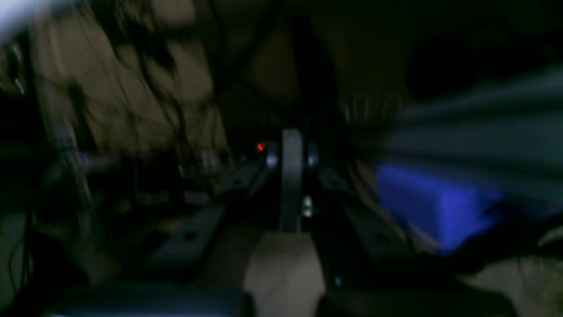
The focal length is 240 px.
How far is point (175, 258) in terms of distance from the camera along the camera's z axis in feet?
0.18

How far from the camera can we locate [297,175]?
0.10 metres
